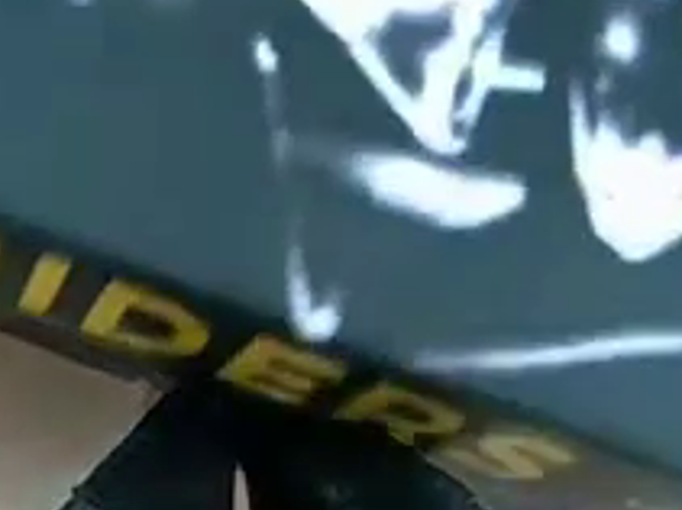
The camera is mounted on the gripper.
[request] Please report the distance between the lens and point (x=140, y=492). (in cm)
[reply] 7.4
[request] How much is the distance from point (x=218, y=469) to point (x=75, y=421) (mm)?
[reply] 41
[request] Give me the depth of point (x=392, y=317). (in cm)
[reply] 7.8
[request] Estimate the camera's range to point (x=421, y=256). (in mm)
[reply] 80
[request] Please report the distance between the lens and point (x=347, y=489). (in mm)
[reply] 77
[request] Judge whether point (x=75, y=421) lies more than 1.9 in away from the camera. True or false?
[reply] True.
